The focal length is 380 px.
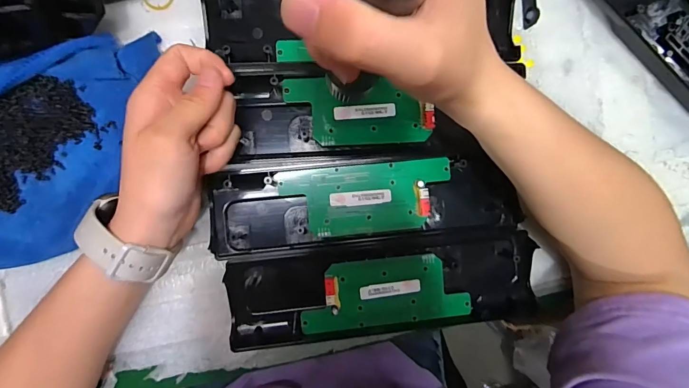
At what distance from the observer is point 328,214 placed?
0.302 m

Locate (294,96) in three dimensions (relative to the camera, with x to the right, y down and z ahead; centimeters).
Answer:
(-3.9, -7.8, 30.2)

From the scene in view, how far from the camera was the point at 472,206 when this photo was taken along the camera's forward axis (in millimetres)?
318

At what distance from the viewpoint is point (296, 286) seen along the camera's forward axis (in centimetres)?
31.0

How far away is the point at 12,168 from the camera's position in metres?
0.286

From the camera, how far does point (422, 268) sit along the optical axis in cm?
30.7

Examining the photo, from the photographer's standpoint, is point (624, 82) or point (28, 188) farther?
point (624, 82)

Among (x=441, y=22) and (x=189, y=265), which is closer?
(x=441, y=22)

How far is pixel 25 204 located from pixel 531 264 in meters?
0.408

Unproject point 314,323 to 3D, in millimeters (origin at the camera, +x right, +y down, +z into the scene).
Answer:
(-24, 103, 302)

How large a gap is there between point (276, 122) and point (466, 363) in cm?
111.5

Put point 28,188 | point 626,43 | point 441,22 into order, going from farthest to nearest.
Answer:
point 626,43
point 28,188
point 441,22

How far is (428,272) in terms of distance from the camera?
30.7 centimetres

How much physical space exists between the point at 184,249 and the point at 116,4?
198 millimetres

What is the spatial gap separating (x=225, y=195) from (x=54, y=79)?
0.153 metres

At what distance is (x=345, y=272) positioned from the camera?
30.2 centimetres

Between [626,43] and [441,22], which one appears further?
[626,43]

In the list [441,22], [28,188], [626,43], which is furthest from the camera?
[626,43]

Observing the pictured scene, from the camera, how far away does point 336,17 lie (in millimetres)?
122

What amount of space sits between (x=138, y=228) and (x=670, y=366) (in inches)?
12.53

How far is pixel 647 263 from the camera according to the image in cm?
24.6

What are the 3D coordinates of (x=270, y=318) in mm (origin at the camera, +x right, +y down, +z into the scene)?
(-59, 100, 306)

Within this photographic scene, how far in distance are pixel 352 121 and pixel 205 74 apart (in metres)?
0.115
